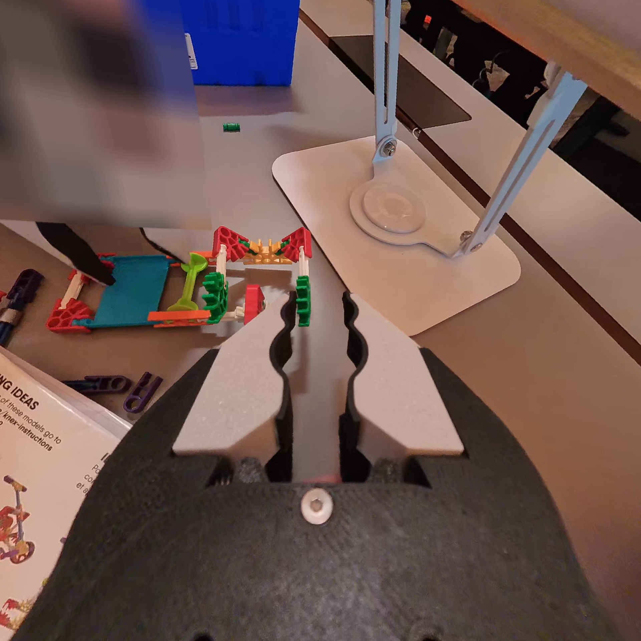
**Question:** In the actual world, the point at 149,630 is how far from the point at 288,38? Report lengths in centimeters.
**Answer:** I'd say 44.7 centimeters.

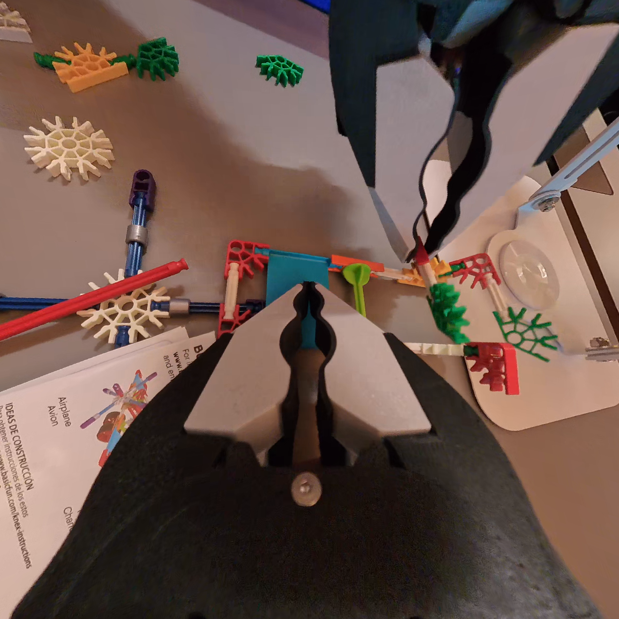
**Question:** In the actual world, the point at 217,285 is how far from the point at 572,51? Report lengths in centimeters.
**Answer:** I'd say 16.1 centimeters.

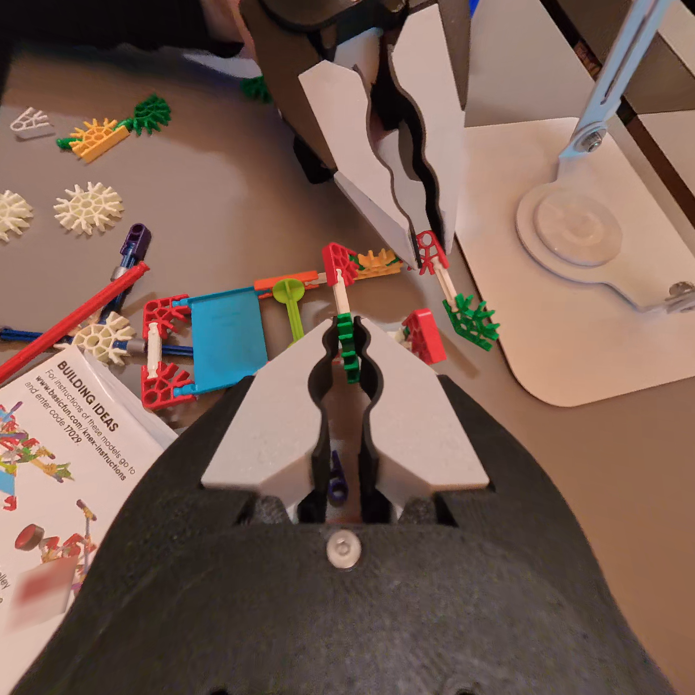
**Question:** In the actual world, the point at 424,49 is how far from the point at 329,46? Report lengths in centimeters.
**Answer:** I'd say 4.1 centimeters.

